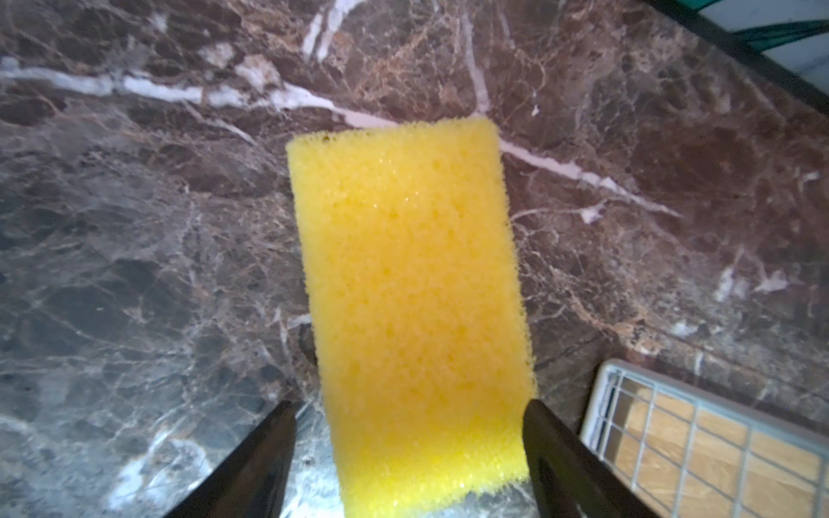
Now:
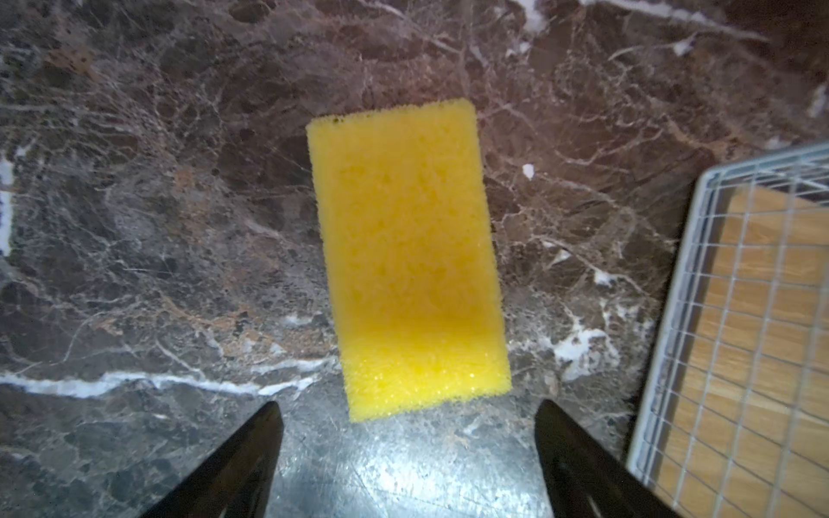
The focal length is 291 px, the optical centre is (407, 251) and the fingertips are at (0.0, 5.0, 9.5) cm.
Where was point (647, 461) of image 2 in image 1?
out of view
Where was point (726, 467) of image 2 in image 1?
out of view
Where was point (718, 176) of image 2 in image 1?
[619, 374]
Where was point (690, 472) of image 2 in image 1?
out of view
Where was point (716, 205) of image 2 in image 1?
[614, 410]
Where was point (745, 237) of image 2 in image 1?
[643, 454]
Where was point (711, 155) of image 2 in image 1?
[616, 338]
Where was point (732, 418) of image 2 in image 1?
out of view
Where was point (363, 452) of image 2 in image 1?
out of view
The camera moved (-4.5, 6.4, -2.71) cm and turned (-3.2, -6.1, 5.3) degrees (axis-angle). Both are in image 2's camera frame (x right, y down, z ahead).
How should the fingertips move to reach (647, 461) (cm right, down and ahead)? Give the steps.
Match in image 1: out of view, so can't triangulate
Estimated depth ≈ 13.6 cm
Right of the camera ≈ 11.3 cm
Down from the camera ≈ 9.2 cm
From the fingertips = (right, down, depth) − fingertips = (11.3, 9.2, 13.6) − (0.0, 5.0, 9.5) = (11.3, 4.2, 4.1) cm
Between the fingers? no
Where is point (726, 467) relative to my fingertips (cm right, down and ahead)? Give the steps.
Match in image 1: out of view, so can't triangulate
Estimated depth ≈ 13.4 cm
Right of the camera ≈ 14.7 cm
Down from the camera ≈ 9.4 cm
From the fingertips = (right, down, depth) − fingertips = (14.7, 9.4, 13.4) − (0.0, 5.0, 9.5) = (14.7, 4.4, 3.9) cm
Between the fingers? no
